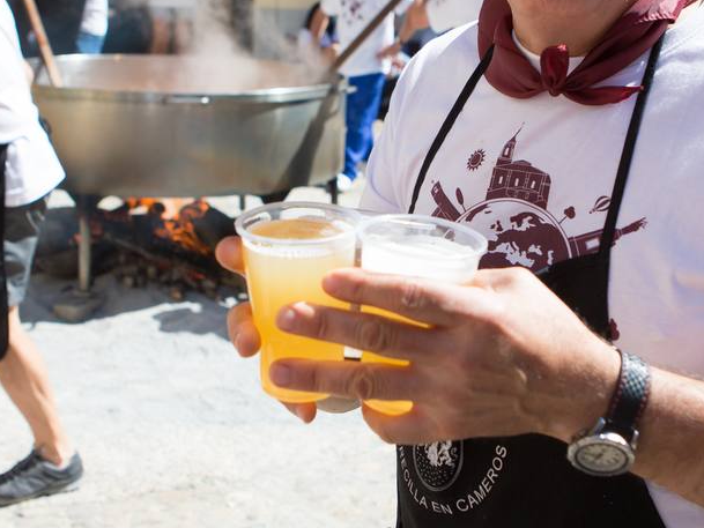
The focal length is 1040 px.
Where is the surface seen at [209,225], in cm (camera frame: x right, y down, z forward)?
(-82, -23, 602)

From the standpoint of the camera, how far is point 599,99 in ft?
4.40

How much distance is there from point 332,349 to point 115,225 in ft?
16.7

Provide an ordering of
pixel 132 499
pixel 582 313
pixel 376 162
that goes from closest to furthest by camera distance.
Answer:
pixel 582 313 → pixel 376 162 → pixel 132 499

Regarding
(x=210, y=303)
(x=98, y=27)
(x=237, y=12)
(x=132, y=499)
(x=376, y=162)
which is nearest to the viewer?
(x=376, y=162)

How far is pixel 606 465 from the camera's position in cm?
105

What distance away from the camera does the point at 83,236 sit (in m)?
5.60

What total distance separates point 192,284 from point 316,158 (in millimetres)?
990

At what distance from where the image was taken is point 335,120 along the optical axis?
589 cm

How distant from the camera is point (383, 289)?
990mm

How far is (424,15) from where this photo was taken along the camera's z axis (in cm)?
675

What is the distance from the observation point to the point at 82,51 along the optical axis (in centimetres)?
825

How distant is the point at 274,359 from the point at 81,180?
4348mm

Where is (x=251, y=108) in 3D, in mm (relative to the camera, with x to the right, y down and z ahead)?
(-511, -798, 5256)

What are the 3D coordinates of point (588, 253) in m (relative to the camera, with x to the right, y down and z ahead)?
(0.30, -0.01, 1.31)

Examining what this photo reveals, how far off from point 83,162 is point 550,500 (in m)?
4.34

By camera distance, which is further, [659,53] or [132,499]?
[132,499]

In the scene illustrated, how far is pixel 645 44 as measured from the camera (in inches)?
53.4

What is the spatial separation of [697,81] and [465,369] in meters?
0.56

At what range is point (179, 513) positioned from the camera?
3722 millimetres

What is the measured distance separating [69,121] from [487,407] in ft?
14.8

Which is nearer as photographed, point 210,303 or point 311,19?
point 210,303

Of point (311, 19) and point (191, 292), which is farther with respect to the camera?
point (311, 19)
